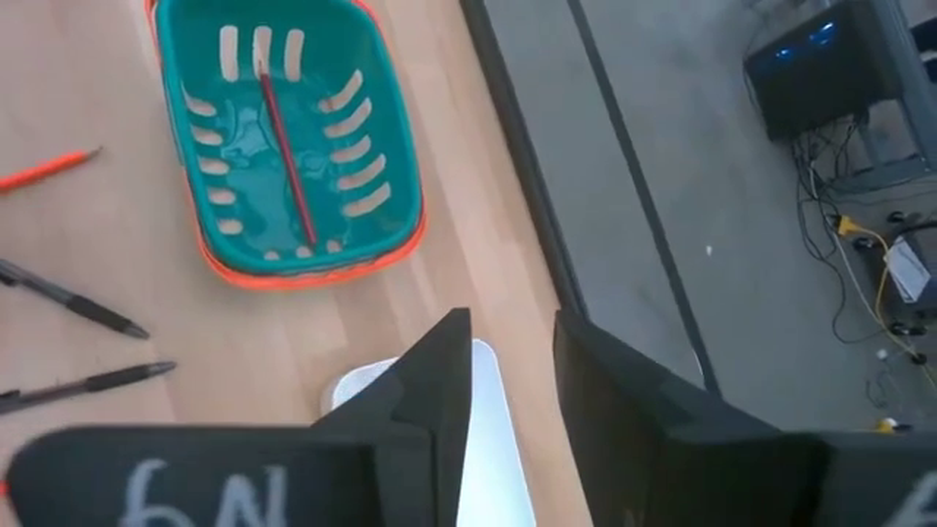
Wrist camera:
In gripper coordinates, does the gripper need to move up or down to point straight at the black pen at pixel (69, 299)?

down

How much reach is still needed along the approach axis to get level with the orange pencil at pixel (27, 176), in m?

roughly 0.240 meters

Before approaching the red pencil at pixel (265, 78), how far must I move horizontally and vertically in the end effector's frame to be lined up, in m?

left: 0.194 meters, up: 0.060 meters

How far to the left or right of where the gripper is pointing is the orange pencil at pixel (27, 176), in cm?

left: 32.5 centimeters

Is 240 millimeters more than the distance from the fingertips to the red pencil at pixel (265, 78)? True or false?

false

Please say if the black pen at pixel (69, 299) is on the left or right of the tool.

left

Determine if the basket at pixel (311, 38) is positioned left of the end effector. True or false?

true

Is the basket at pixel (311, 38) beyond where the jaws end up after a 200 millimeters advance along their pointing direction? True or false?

true

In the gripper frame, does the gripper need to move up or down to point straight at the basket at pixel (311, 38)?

up

